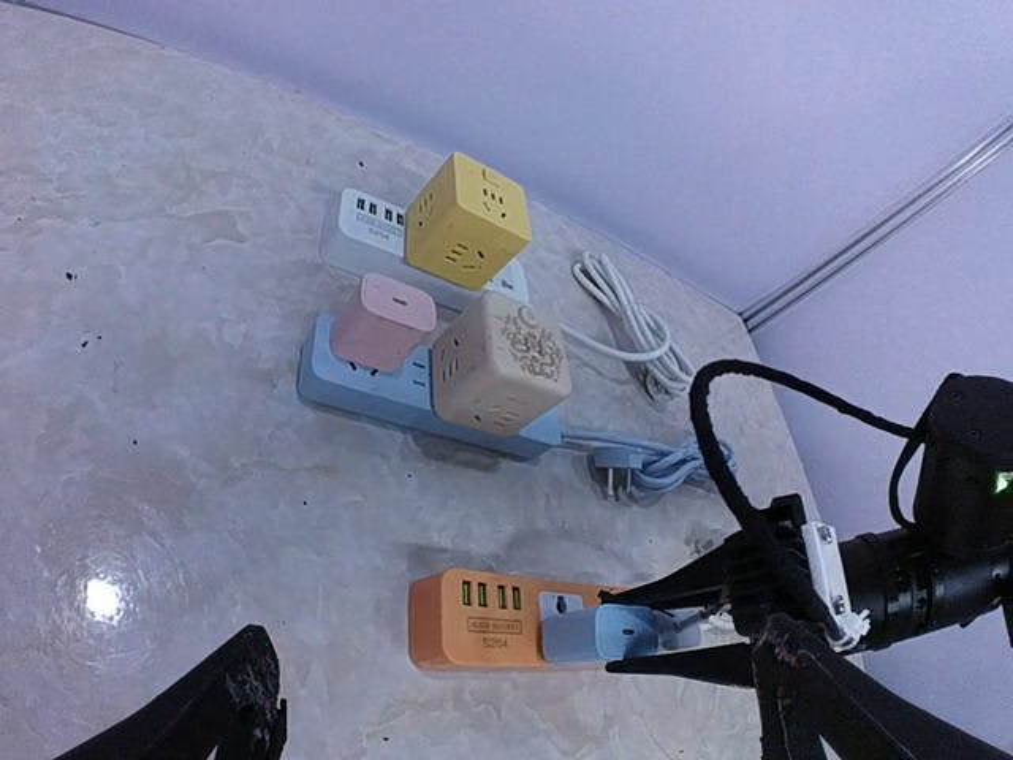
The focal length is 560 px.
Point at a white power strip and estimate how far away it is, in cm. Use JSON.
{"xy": [364, 230], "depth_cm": 34.6}
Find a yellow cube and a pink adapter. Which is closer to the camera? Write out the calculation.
Yellow cube: at (469, 225), depth ≈ 33.0 cm
Pink adapter: at (388, 315), depth ≈ 26.7 cm
Compare the depths: 26.7 < 33.0
Closer: pink adapter
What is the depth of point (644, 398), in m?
0.524
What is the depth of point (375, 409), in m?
0.306
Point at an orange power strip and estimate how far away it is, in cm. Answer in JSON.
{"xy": [472, 621], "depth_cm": 25.3}
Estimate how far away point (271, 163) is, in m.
0.364
